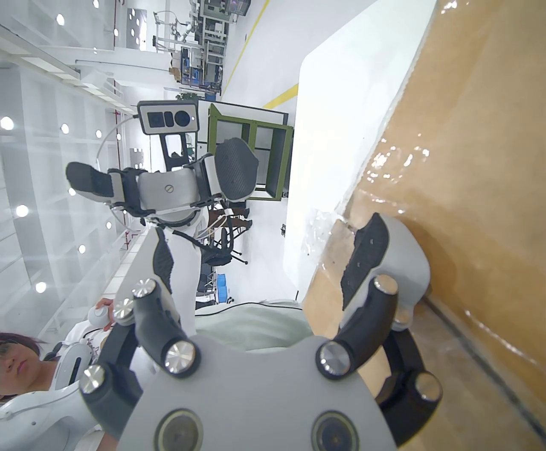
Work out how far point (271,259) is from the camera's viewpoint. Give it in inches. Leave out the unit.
95.1
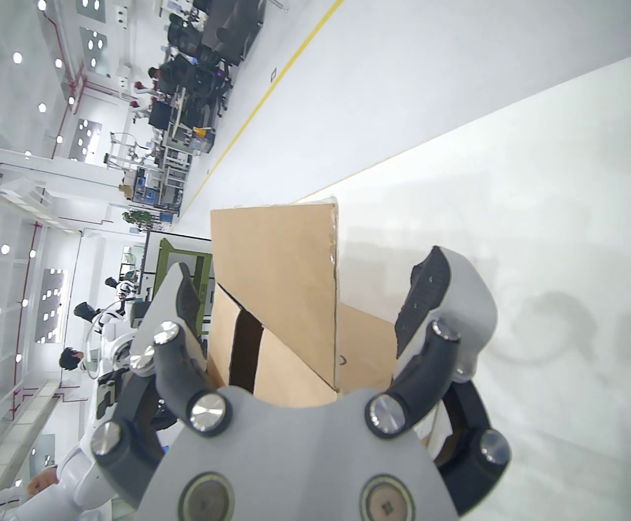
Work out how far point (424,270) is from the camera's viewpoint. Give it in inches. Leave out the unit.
3.8
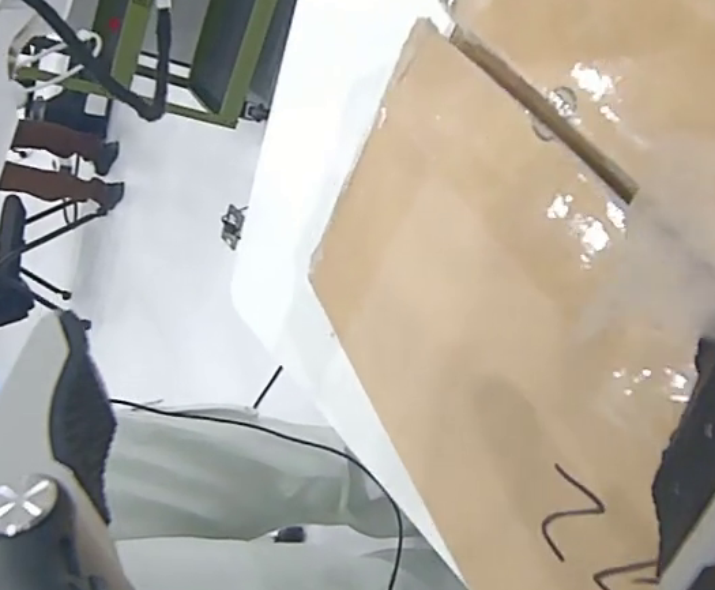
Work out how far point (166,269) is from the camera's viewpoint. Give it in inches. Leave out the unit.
100.5
